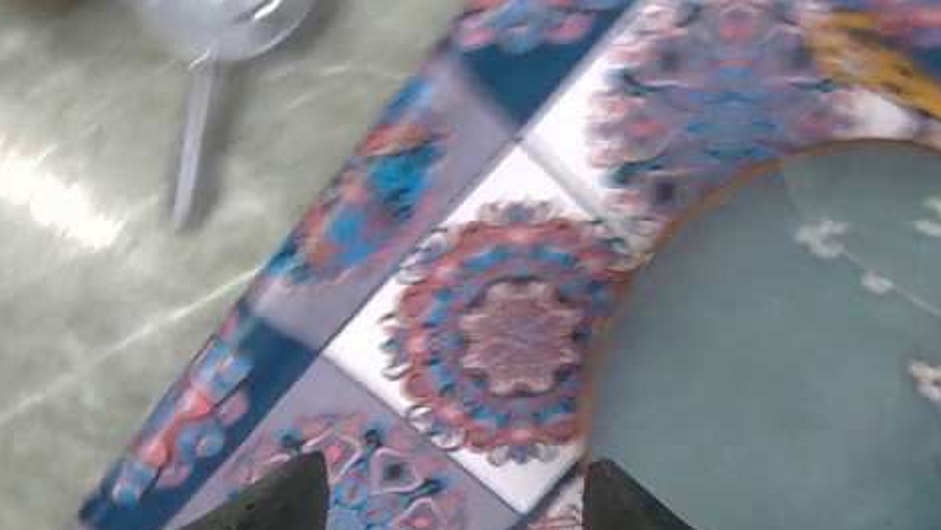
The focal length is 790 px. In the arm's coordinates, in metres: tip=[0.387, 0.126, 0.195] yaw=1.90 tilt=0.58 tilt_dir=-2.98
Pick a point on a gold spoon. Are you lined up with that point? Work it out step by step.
Gold spoon: pixel (849, 51)
Where the gripper would land: (423, 291)
Gap right in the picture ≈ 0.169 m
Gap up in the picture ≈ 0.092 m
Picture right, in the arm's axes = (cos(yaw), sin(yaw)) = (cos(1.90), sin(1.90)) = (-0.323, 0.946)
Picture up, in the arm's axes = (-sin(yaw), cos(yaw)) = (-0.946, -0.323)
Move = gap right × picture right + gap up × picture up = 0.169 × (-0.323, 0.946) + 0.092 × (-0.946, -0.323) = (-0.142, 0.130) m
Target = tip + move = (0.387, 0.126) + (-0.142, 0.130) = (0.245, 0.256) m
Length of the move = √((-0.142)² + 0.130²) = 0.193 m
Lined up (within 0.02 m)? 0.193 ≥ 0.02, so no
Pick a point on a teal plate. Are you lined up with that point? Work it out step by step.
Teal plate: pixel (827, 370)
Where the gripper would land: (423, 291)
Gap right in the picture ≈ 0.174 m
Gap up in the picture ≈ -0.037 m
Picture right, in the arm's axes = (cos(yaw), sin(yaw)) = (cos(1.90), sin(1.90)) = (-0.323, 0.946)
Picture up, in the arm's axes = (-sin(yaw), cos(yaw)) = (-0.946, -0.323)
Move = gap right × picture right + gap up × picture up = 0.174 × (-0.323, 0.946) + (-0.037) × (-0.946, -0.323) = (-0.021, 0.177) m
Target = tip + move = (0.387, 0.126) + (-0.021, 0.177) = (0.366, 0.303) m
Length of the move = √((-0.021)² + 0.177²) = 0.178 m
Lined up (within 0.02 m)? 0.178 ≥ 0.02, so no
